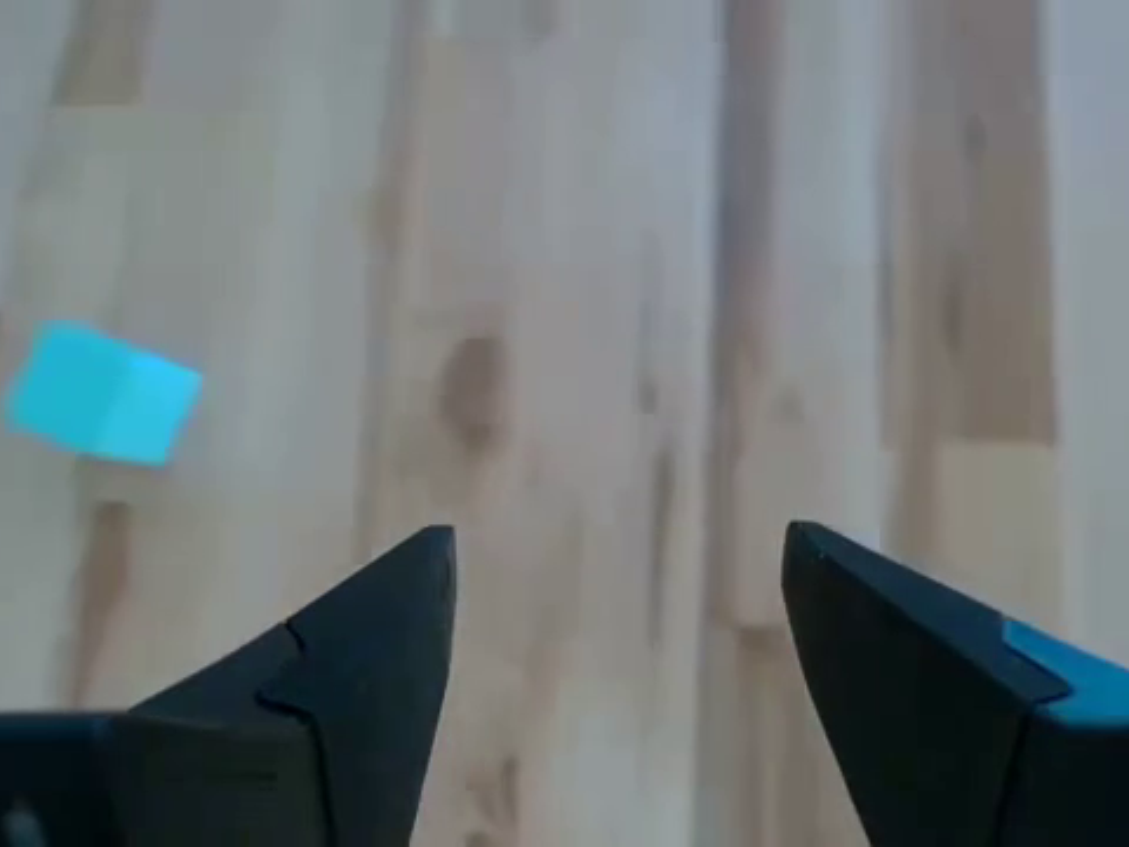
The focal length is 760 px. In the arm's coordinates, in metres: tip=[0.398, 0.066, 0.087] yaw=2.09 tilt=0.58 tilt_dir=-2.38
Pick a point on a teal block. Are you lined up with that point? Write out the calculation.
Teal block: pixel (99, 396)
Spot straight below the gripper: (652, 567)
Error right in the image ≈ -0.137 m
Error up in the image ≈ 0.042 m
Image right, in the arm's axes = (cos(yaw), sin(yaw)) = (cos(2.09), sin(2.09)) = (-0.496, 0.868)
Image up, in the arm's axes = (-sin(yaw), cos(yaw)) = (-0.868, -0.496)
Move = error right * image right + error up * image up = -0.137 * (-0.496, 0.868) + 0.042 * (-0.868, -0.496) = (0.031, -0.140) m
Target = tip + move = (0.398, 0.066) + (0.031, -0.140) = (0.429, -0.074) m
Length of the move = sqrt(0.031^2 + (-0.140)^2) = 0.143 m
Lined up (within 0.02 m)? 0.143 >= 0.02, so no
